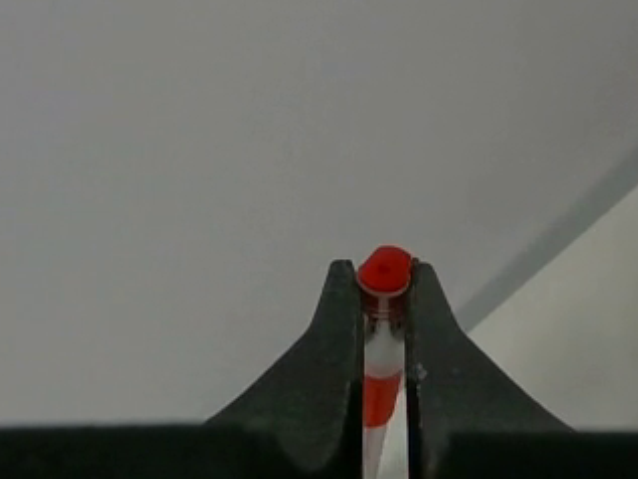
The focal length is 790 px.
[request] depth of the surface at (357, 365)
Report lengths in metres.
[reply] 0.101 m.
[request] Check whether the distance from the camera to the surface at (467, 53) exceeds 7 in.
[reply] Yep.
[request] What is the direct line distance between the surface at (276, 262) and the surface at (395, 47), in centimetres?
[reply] 9.2 cm.
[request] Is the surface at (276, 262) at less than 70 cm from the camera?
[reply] Yep.
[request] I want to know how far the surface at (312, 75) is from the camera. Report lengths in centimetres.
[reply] 24.0 cm.
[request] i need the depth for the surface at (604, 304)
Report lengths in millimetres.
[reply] 203 mm.
